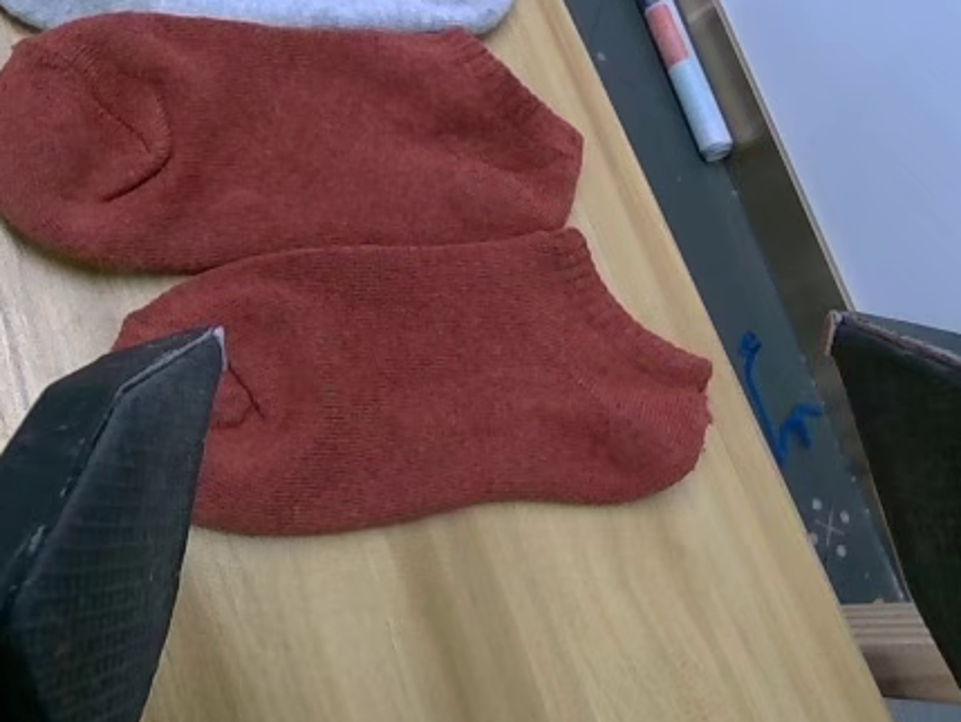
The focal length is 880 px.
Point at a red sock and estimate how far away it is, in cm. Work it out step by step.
Position in the image: (404, 382)
Edges: (402, 247), (429, 512)
Size in pixels = sqrt((429 - 402)^2 + (512 - 247)^2) = 266 px
Physical size: about 8.4 cm
Depth = focal length * physical size / size in pixels = 880 * 8.4 / 266 = 27.8 cm
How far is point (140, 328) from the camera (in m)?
0.246
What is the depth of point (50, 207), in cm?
24.8
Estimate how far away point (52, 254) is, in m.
0.250
